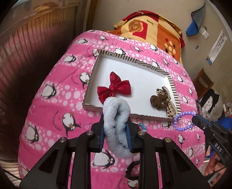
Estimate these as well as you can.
Distance of the red bow near (113,88) from the lens?
Options: 79 cm | 53 cm | 36 cm | 25 cm
-> 25 cm
dist the red bow near (113,88) to the striped box near (173,86)?
Options: 27 cm | 13 cm
-> 27 cm
distance from the leopard bow near (161,100) to the black scrunchie near (130,170)?
Options: 24 cm | 46 cm
-> 24 cm
What's nearer the camera in this picture, the leopard bow near (161,100) or the fluffy light blue scrunchie near (116,116)?
Options: the leopard bow | the fluffy light blue scrunchie
-> the fluffy light blue scrunchie
does the striped box near (173,86) sit further than 50 cm away from the lens
Options: Yes | No
-> No
